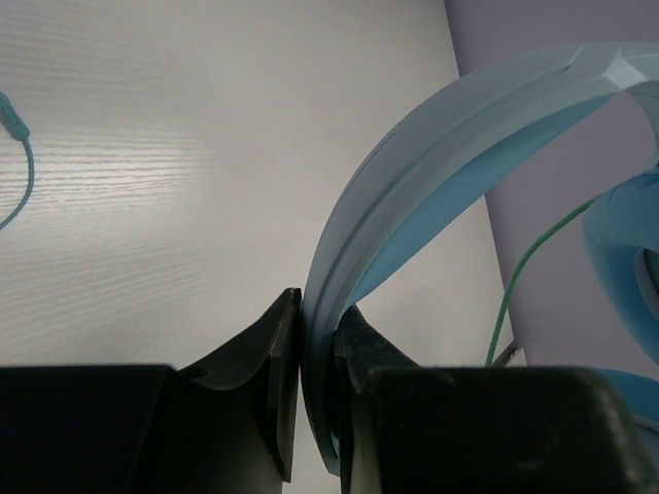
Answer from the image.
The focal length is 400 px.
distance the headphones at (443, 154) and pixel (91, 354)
Roughly 24.0 cm.
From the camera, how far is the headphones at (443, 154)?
Roughly 9.0 cm.
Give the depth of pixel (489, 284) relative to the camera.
Roughly 68.1 cm.
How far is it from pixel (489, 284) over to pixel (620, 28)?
Roughly 41.1 cm.
